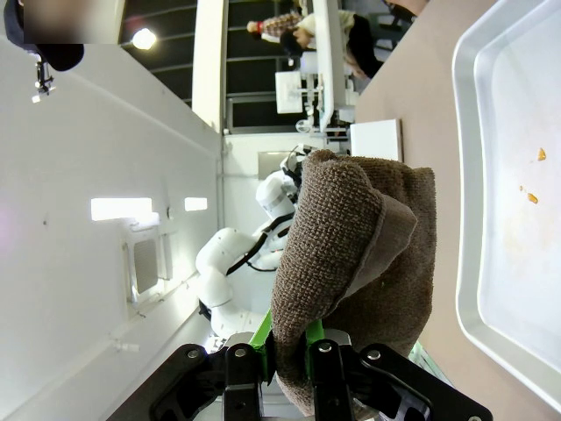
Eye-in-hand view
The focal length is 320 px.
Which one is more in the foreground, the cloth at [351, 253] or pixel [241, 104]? the cloth at [351, 253]
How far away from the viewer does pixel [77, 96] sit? 2.02 meters
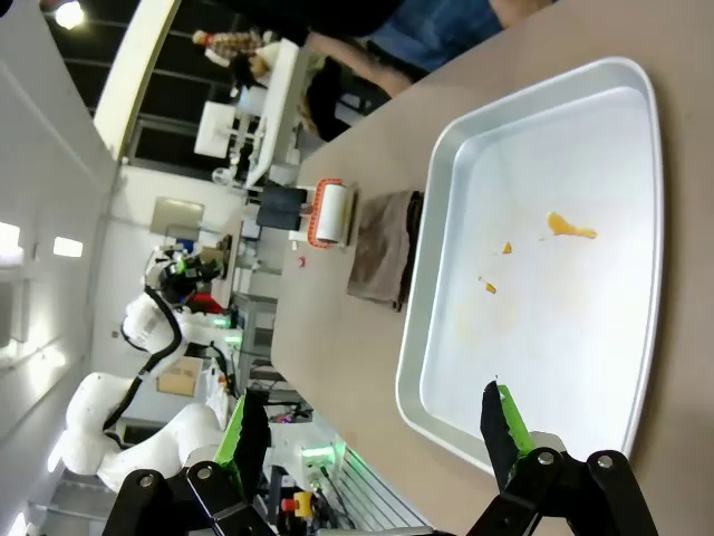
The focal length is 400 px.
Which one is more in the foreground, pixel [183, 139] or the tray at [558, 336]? the tray at [558, 336]
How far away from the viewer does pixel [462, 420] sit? 0.40 meters
